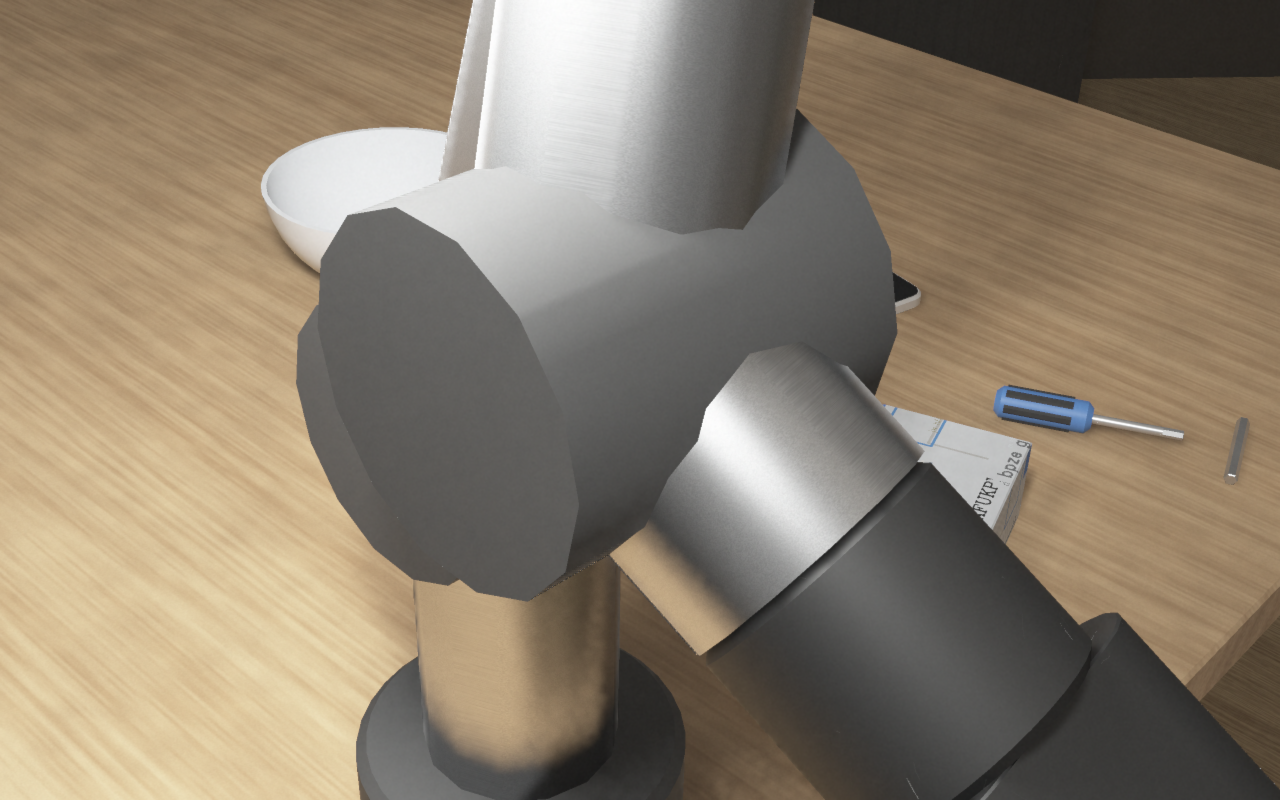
### Report the depth value at the screwdriver @ <1063, 413>.
about 82.4 cm

### Report the depth value at the surface at <460, 264>.
about 32.9 cm

### Report the depth value at the surface at <93, 779>.
about 62.7 cm

### Report the depth value at the surface at <1245, 327>.
about 92.3 cm

### Report the depth value at the surface at <1085, 234>.
about 101.2 cm

### Report the depth value at the surface at <901, 299>.
about 92.5 cm

### Is the surface at <981, 755> less than 15 cm away from where the picture was taken? Yes or no?
no

### Need depth of the surface at <1238, 746> from the camera.
about 37.9 cm

